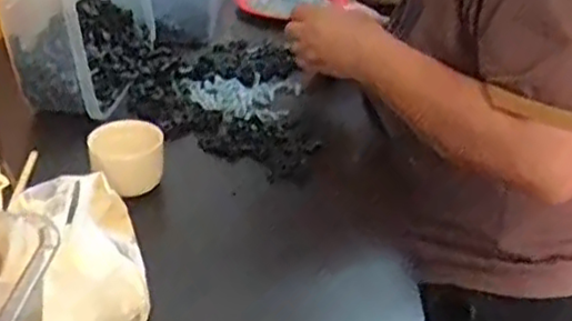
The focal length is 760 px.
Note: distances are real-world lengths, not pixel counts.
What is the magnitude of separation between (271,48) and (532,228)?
407 mm

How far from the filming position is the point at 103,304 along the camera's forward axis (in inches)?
20.33

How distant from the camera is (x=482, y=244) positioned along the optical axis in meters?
0.800

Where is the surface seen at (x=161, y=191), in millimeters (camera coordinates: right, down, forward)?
(-119, 30, 718)

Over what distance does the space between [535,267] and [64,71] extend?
21.05 inches

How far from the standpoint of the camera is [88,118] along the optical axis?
2.633 ft

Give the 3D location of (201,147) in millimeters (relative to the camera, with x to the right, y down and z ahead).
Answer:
(-87, -14, 772)

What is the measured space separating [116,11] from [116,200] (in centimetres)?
41.2

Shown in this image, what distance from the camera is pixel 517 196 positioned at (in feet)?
2.402

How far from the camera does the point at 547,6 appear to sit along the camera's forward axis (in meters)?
0.644

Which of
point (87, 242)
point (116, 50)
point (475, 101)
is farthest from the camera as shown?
point (116, 50)

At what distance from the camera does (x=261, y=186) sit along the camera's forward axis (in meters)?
0.723

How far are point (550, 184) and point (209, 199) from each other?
31.1 cm

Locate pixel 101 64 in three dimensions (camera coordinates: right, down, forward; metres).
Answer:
(-0.213, -0.110, 0.859)

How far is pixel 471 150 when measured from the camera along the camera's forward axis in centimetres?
72.7

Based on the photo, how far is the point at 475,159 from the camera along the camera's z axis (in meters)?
0.731

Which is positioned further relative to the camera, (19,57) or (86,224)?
(19,57)

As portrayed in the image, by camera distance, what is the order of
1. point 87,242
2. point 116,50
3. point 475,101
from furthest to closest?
point 116,50 → point 475,101 → point 87,242

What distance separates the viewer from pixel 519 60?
2.404ft

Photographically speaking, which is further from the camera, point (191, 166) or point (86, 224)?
point (191, 166)

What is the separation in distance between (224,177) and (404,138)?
0.197 meters

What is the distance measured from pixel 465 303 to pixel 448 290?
0.077 feet

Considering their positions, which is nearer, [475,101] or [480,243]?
[475,101]
